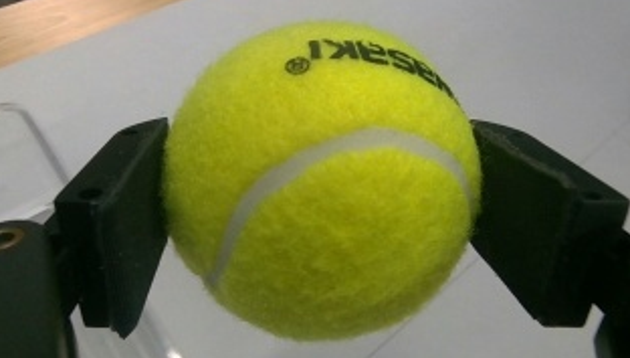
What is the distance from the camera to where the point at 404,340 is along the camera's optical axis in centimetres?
22.4

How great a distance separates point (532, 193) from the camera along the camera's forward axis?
0.083 m

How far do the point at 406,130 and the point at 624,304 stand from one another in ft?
0.152

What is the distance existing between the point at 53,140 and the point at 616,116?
15.77 inches

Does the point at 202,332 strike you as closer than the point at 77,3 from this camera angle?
Yes

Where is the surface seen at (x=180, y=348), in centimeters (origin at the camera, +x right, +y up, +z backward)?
(-6.4, -8.1, -20.4)

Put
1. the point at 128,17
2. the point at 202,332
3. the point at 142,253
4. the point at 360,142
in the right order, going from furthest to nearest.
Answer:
1. the point at 128,17
2. the point at 202,332
3. the point at 142,253
4. the point at 360,142

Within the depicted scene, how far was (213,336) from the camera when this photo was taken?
210mm

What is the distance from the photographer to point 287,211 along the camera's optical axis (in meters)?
0.062

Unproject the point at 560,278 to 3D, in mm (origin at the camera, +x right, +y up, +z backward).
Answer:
(43, -18, -79)

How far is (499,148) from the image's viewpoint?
0.301ft

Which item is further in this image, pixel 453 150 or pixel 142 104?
pixel 142 104

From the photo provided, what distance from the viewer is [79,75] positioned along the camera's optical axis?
298mm

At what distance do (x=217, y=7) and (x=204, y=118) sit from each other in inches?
12.86

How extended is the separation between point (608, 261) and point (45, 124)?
29.9cm

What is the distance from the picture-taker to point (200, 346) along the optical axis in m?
0.206

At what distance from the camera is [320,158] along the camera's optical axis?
0.061 metres

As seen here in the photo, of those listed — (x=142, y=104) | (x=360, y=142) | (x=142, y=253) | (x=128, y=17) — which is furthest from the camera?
(x=128, y=17)

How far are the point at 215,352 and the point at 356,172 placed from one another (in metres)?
0.176

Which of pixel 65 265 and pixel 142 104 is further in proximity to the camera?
pixel 142 104

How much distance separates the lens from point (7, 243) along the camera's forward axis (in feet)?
0.224

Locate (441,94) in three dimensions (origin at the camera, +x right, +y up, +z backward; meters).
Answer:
(0.021, 0.014, -0.074)

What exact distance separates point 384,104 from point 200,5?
341 mm
